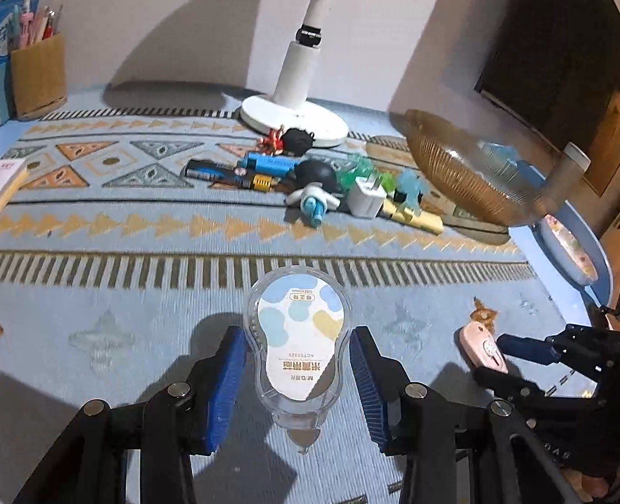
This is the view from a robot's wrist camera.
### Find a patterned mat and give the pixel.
column 116, row 245

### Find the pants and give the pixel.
No pants in this image.

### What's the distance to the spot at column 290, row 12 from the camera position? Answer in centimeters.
About 34.8 centimeters.

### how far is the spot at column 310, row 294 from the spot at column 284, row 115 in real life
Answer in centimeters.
About 32.3 centimeters.

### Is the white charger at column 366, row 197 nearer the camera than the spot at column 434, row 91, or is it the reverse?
The white charger at column 366, row 197.

